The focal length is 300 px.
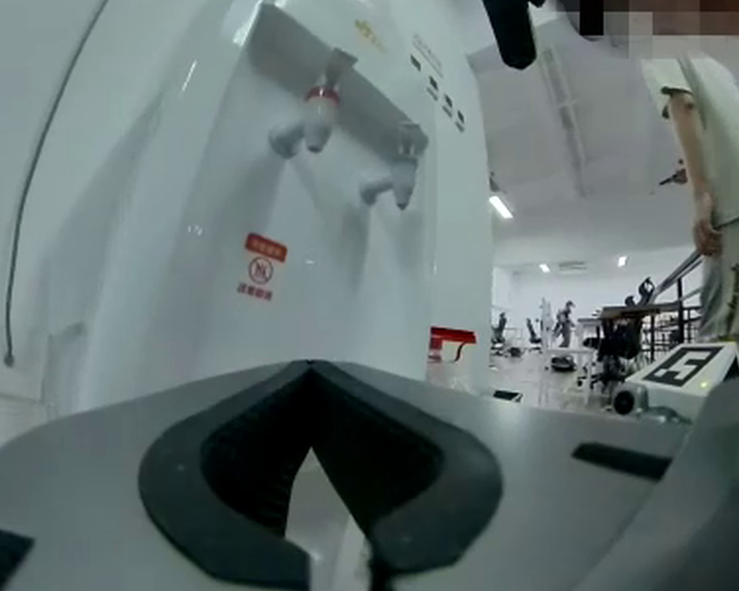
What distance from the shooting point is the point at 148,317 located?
4.61 inches

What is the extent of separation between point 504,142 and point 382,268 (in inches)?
184.70

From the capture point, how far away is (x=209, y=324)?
6.58 inches

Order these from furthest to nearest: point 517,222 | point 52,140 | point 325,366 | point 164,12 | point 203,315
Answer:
point 517,222 → point 164,12 → point 52,140 → point 203,315 → point 325,366

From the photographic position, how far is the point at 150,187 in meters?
0.111

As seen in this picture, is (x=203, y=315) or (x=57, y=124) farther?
(x=57, y=124)

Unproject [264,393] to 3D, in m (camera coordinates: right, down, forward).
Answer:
(-0.031, 0.031, 0.088)

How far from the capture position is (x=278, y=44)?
0.176 meters

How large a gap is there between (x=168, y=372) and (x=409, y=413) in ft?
0.460

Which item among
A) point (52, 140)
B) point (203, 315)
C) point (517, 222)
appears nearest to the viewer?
point (203, 315)

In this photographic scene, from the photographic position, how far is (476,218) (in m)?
1.280

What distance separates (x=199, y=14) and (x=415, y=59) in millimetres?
890

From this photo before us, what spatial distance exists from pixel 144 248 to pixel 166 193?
30 millimetres

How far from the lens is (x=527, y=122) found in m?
3.425

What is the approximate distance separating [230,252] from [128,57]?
14.88 inches

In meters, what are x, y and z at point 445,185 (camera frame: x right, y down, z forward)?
(0.284, -0.385, 1.028)

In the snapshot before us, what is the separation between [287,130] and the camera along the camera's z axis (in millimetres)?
189

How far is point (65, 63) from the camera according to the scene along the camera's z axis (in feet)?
0.565

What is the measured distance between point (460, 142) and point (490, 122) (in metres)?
3.057

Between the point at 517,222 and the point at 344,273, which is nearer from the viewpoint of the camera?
the point at 344,273

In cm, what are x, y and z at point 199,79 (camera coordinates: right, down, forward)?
(-9.4, -12.0, 12.0)

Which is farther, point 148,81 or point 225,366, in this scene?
point 148,81

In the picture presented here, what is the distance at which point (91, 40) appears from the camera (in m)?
0.186
